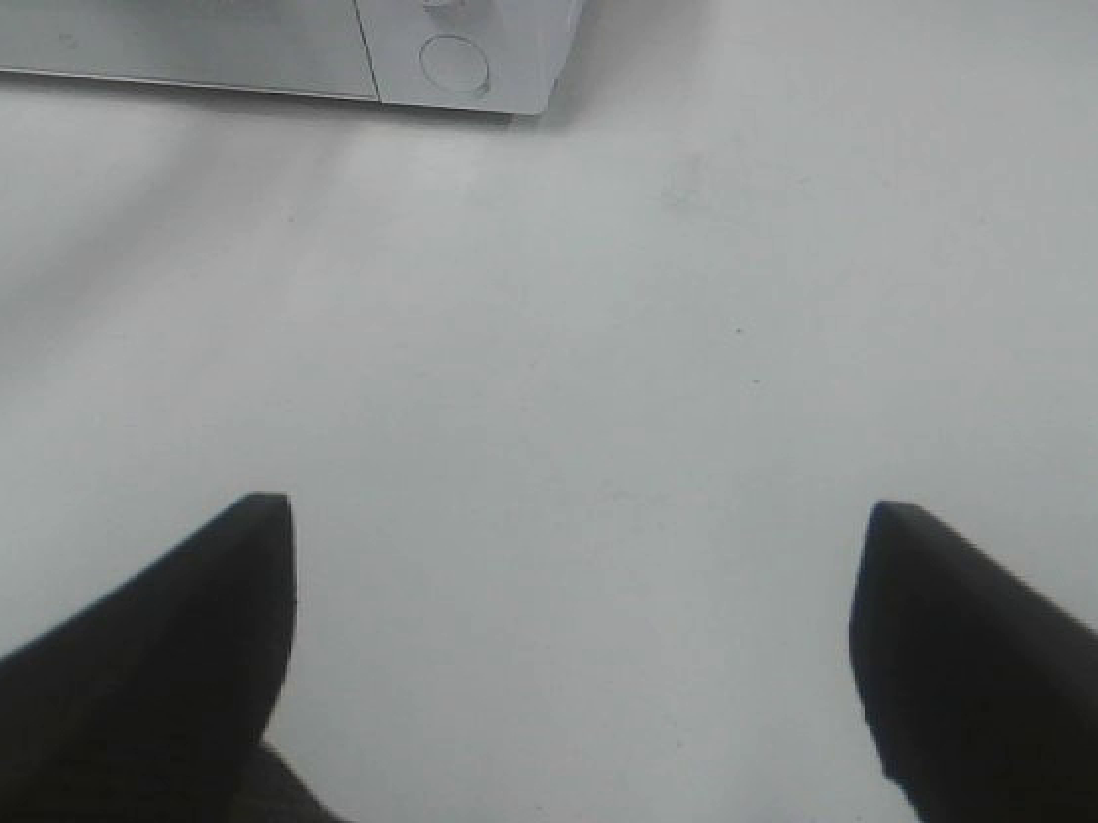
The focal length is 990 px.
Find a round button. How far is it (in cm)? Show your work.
Location: (456, 66)
Endpoints: (422, 64), (487, 64)
Size in the image = 487 − 422 = 65 px
Physical size ≈ 3.4 cm
Distance = focal length × physical size ÷ size in the image = 990 × 3.4 ÷ 65 = 51.8 cm
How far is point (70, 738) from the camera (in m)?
0.066
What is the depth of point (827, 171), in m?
0.507
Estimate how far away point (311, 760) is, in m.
0.336
